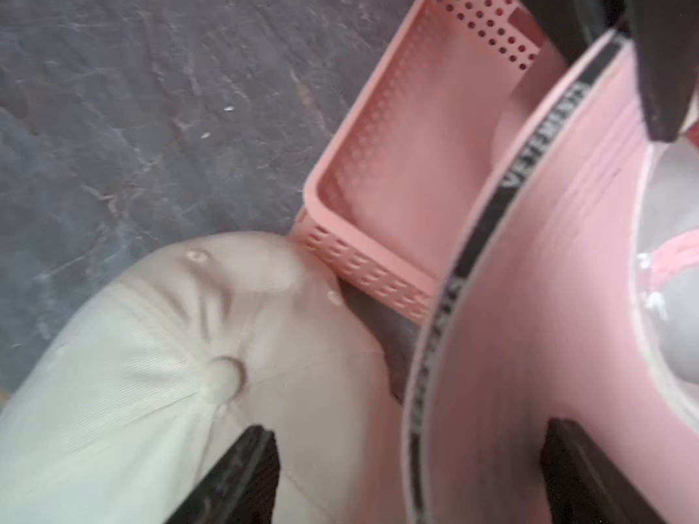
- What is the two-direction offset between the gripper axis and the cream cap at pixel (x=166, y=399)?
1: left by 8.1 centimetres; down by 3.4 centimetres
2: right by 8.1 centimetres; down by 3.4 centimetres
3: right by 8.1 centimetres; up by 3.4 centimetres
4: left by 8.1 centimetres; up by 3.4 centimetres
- 1: left by 8.1 centimetres; down by 3.4 centimetres
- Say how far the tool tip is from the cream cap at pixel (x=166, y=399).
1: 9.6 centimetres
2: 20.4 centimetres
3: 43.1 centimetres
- 1: 9.6 centimetres
